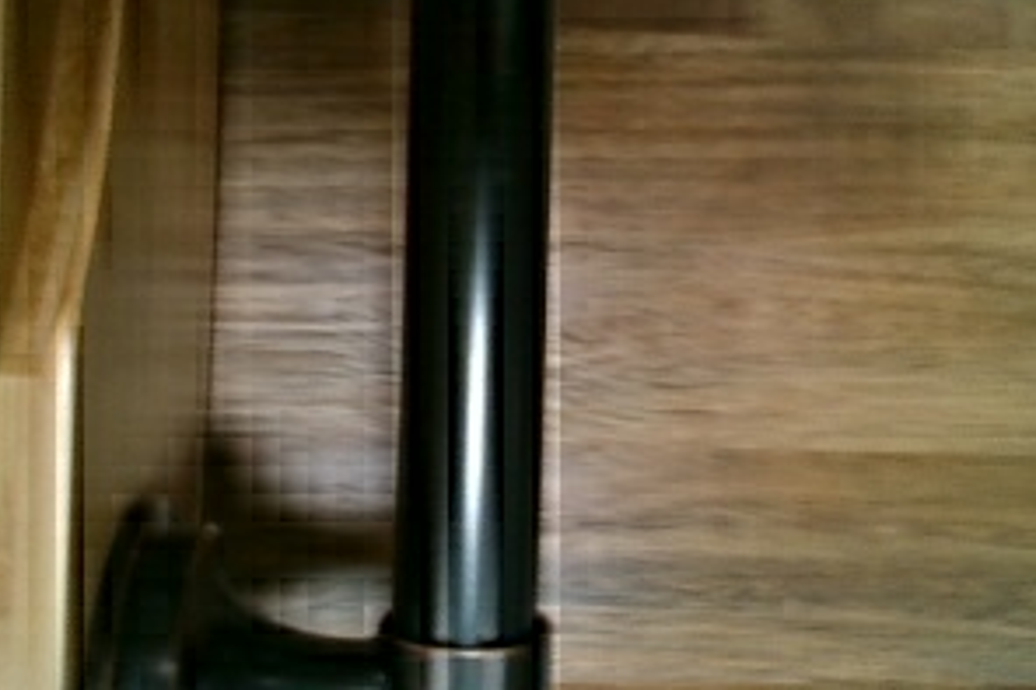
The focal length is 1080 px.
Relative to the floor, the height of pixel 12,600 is 0.077 m.
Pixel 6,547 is 0.077 m above the floor.
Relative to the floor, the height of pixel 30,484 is 0.077 m.
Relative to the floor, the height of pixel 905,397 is 0.000 m.
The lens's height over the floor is 0.223 m.
